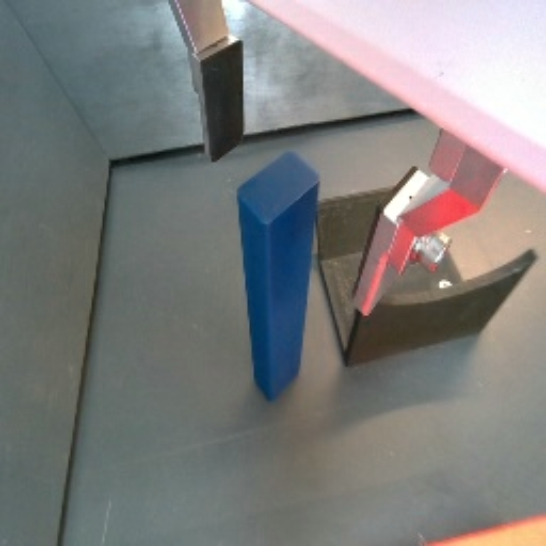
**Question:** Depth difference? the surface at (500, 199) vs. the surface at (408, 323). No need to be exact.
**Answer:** 4 inches.

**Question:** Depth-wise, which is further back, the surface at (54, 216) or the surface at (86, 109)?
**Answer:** The surface at (86, 109).

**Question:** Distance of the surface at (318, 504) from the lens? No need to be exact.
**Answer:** 9 inches.

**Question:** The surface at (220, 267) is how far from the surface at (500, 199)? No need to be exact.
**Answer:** 12 inches.

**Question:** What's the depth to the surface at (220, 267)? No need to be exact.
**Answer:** 12 inches.

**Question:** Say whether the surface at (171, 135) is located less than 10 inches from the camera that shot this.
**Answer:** Nope.

